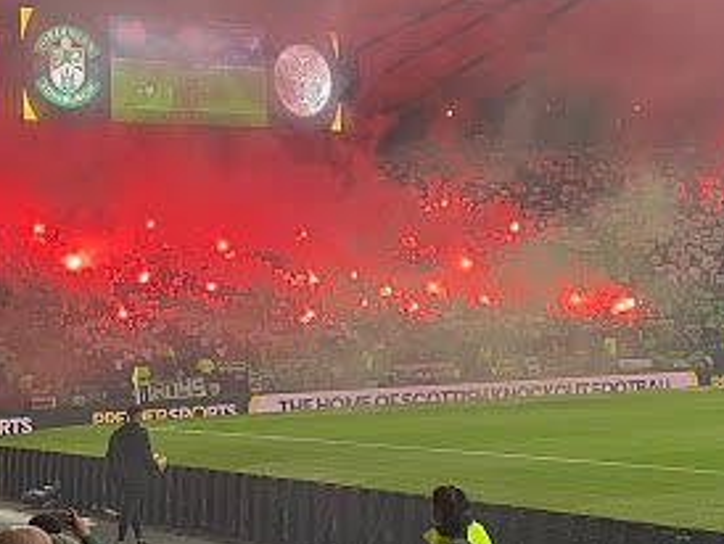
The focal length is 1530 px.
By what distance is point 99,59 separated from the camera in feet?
116

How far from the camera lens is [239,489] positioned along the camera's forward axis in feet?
55.7

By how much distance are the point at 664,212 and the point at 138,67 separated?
19644 mm

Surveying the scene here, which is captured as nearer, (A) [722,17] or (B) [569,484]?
(B) [569,484]

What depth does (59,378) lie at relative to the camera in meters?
37.7

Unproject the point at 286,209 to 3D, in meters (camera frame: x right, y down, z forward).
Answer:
(-2.23, -1.84, 45.22)

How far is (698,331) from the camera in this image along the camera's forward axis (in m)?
45.4

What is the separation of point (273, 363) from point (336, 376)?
200 centimetres

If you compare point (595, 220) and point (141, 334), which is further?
point (595, 220)

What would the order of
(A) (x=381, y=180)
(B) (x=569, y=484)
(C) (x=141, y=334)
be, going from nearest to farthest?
(B) (x=569, y=484) < (C) (x=141, y=334) < (A) (x=381, y=180)

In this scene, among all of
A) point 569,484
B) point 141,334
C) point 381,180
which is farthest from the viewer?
point 381,180

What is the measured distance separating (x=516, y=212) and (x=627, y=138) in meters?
4.47

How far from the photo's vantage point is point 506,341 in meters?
43.9

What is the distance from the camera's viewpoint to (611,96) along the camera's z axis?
1902 inches

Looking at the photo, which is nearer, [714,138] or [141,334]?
[141,334]

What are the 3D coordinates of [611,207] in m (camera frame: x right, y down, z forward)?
(7.88, -2.05, 48.33)

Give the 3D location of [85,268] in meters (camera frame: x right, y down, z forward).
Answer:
(-7.41, -0.11, 40.94)

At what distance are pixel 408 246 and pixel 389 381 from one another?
26.3 feet

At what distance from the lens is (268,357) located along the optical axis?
1625 inches

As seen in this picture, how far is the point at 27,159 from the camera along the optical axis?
40403mm

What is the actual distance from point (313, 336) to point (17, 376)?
31.0 feet

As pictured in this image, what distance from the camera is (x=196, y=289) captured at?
42747 mm

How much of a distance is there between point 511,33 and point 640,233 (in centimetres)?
818
